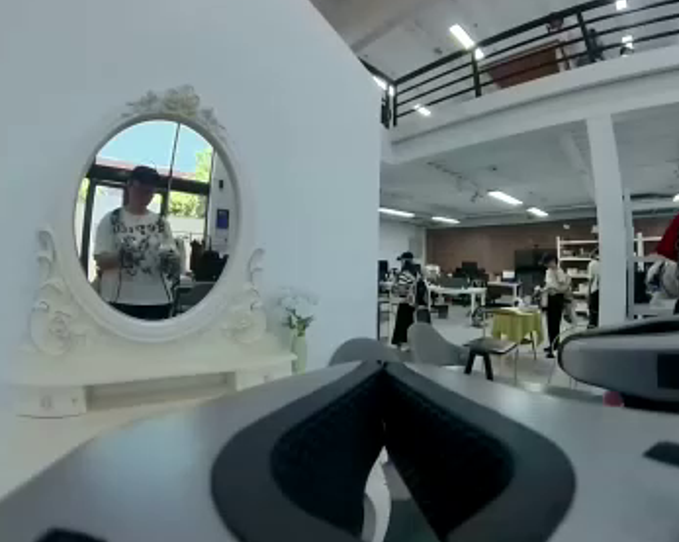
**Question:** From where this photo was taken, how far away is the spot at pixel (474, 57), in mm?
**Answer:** Around 2632 millimetres

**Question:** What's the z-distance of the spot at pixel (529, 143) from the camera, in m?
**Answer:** Around 2.687 metres

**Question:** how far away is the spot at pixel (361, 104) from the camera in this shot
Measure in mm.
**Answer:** Around 1234 millimetres

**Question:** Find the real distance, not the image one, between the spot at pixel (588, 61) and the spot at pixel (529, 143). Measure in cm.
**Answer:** Around 109.7 centimetres

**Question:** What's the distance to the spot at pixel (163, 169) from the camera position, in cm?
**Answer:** Around 76.2 centimetres

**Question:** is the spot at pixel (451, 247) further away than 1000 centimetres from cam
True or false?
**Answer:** False

